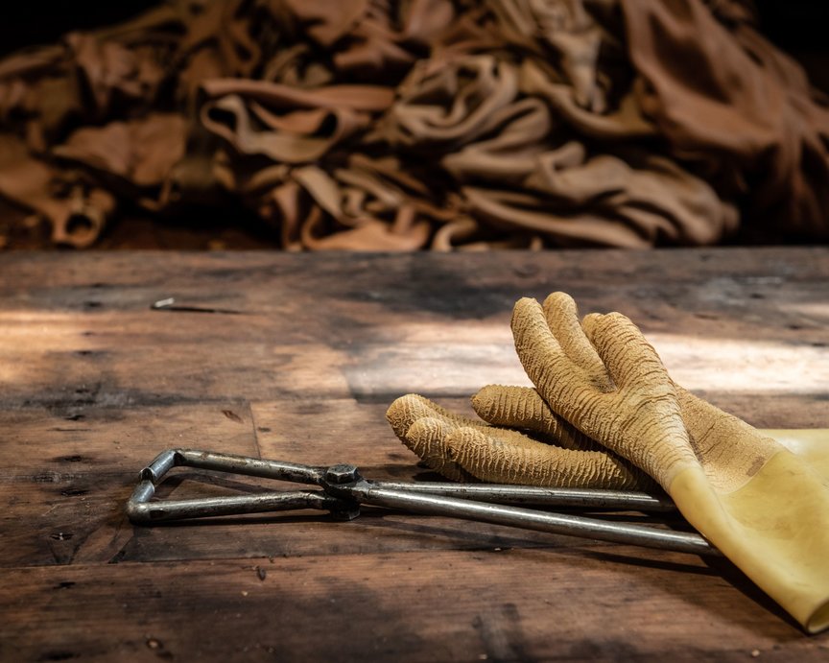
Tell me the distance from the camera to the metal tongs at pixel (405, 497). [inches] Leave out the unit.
36.7
